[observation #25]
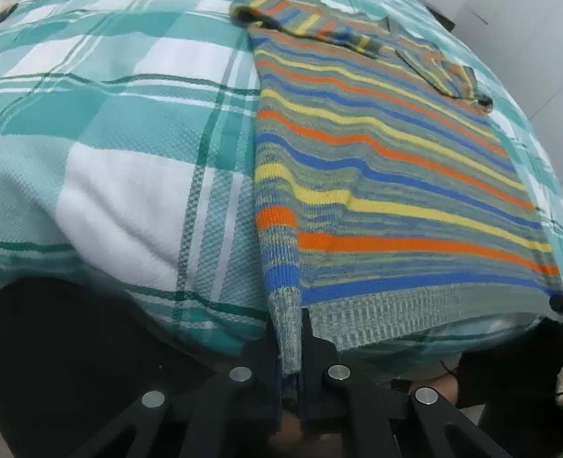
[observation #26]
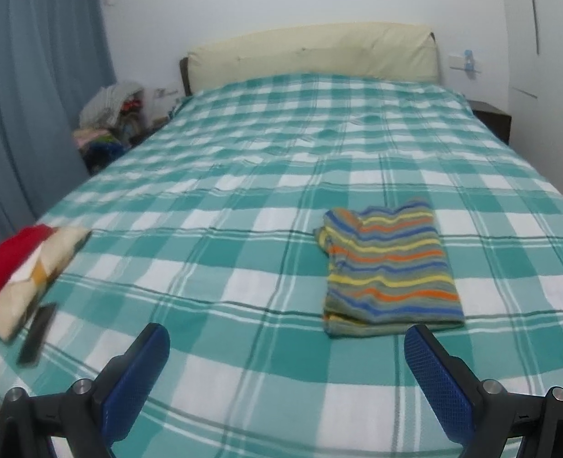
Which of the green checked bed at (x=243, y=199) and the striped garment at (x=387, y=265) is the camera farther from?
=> The green checked bed.
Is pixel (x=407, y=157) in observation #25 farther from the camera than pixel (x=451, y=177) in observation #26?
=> No.
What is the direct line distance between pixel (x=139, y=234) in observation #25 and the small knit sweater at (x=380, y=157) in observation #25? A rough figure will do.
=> 0.16 m.
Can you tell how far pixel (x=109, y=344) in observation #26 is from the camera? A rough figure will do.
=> 0.33 m.
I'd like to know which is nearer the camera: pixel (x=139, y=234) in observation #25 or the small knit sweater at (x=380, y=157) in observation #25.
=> Pixel (x=139, y=234) in observation #25.
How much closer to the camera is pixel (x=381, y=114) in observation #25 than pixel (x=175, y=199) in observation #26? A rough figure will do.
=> 0.47 m.
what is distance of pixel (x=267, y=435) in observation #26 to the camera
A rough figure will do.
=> 0.21 m.
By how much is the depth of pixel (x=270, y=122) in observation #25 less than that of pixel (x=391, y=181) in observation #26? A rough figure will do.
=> 0.41 m.
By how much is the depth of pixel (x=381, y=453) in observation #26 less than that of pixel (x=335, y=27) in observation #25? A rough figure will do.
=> 0.14 m.
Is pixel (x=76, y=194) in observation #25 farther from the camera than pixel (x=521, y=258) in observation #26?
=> No.
